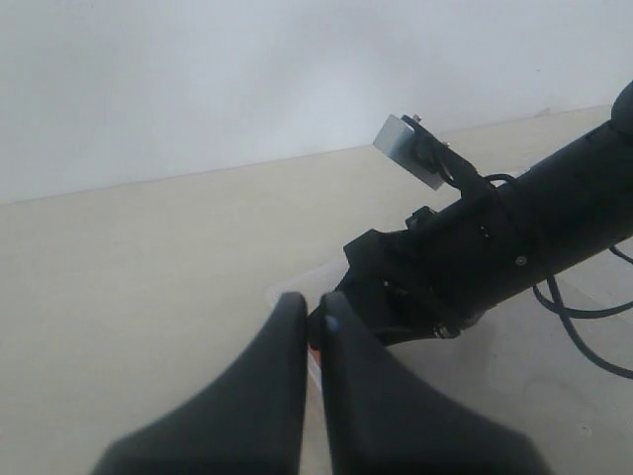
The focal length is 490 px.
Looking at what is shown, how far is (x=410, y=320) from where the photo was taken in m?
0.274

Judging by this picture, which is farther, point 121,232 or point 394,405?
point 121,232

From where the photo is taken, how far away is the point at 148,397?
359 millimetres

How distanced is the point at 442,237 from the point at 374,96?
453mm

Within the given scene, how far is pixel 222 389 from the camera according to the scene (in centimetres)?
7.3

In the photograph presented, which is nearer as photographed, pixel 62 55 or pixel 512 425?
pixel 512 425

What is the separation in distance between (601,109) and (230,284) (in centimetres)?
65.7

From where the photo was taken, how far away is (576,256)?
238 mm

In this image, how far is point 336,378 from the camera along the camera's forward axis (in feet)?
0.264

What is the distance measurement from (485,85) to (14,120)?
0.628 m

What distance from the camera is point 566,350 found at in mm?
341

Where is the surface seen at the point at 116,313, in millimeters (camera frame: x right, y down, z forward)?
(-181, 89, 446)

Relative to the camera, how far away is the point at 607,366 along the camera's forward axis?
0.323 meters

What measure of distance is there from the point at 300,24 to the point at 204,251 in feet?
1.014

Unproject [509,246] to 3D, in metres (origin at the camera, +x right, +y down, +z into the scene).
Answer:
(0.097, 0.016, 0.243)

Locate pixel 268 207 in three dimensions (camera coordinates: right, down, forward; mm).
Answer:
(-55, -10, 577)

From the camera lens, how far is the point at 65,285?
0.488 m

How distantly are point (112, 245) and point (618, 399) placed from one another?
1.574 feet

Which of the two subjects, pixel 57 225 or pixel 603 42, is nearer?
pixel 57 225

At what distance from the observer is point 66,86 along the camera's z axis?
22.99 inches

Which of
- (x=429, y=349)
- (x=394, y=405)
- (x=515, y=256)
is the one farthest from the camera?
(x=429, y=349)

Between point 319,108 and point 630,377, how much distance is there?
0.475 meters

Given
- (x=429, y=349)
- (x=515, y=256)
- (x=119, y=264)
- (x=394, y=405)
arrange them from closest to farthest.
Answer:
1. (x=394, y=405)
2. (x=515, y=256)
3. (x=429, y=349)
4. (x=119, y=264)
